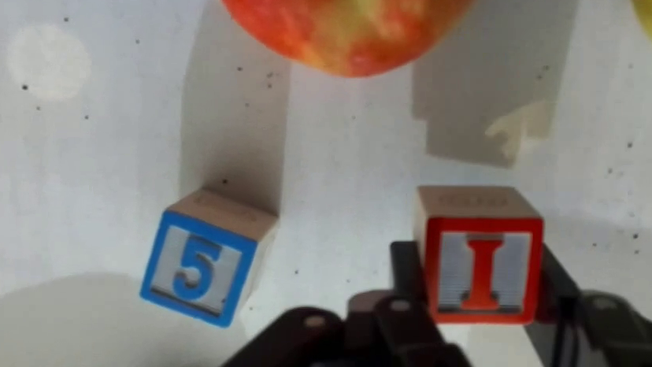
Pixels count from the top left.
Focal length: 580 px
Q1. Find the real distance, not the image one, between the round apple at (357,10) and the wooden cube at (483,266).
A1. ~6.9 cm

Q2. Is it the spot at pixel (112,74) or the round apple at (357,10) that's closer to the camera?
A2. the round apple at (357,10)

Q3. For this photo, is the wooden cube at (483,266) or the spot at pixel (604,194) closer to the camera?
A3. the wooden cube at (483,266)

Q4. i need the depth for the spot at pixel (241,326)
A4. ~20.7 cm

